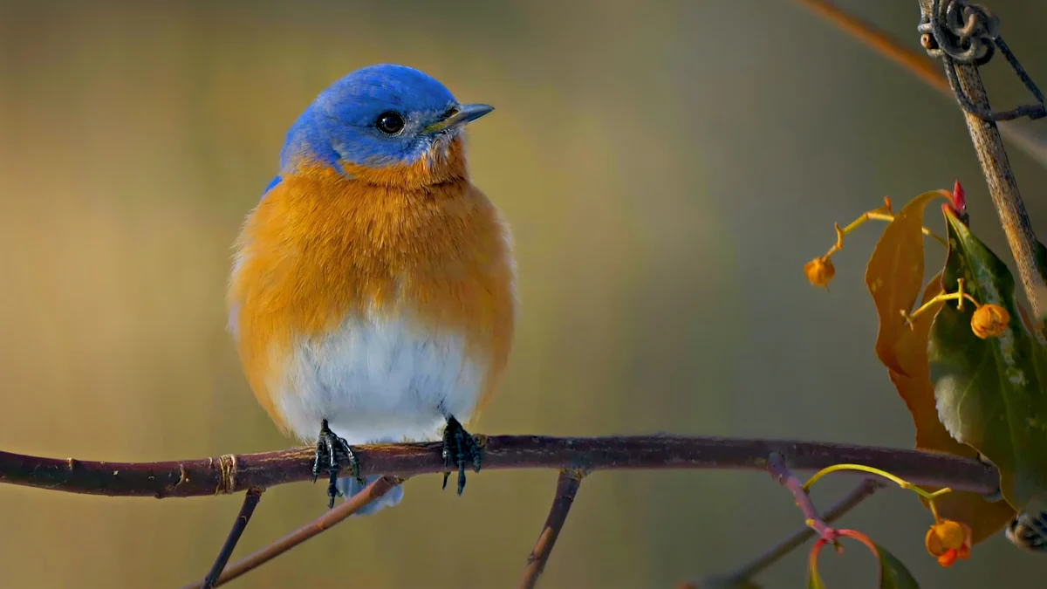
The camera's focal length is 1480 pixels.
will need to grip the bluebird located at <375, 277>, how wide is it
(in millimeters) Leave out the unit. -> 66
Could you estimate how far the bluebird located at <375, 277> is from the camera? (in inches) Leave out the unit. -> 13.3
